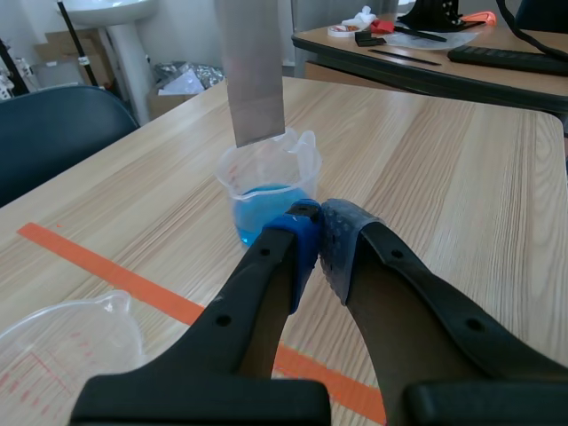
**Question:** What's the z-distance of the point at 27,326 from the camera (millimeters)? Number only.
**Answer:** 192

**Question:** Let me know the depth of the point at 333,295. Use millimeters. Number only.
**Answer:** 299

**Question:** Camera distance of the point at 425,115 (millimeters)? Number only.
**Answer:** 551

